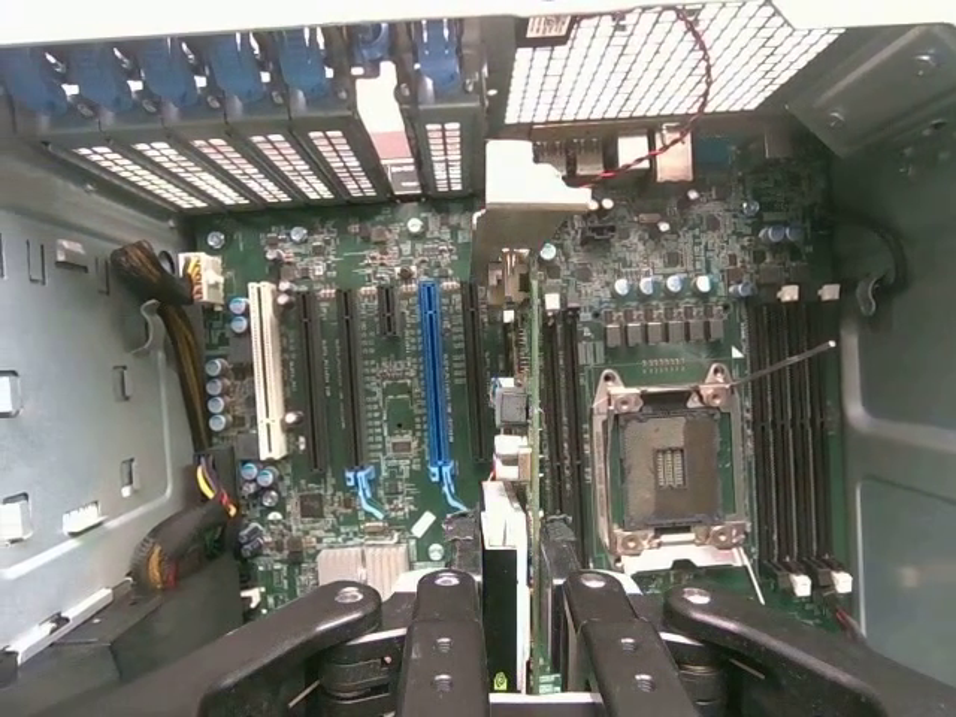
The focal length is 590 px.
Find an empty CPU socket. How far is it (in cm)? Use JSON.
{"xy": [672, 463], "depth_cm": 29.9}
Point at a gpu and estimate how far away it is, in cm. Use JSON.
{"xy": [507, 562], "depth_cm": 13.0}
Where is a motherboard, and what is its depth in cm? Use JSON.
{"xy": [389, 418], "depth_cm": 29.8}
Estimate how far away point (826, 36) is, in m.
0.200
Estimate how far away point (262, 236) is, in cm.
29.6
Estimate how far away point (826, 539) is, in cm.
29.8
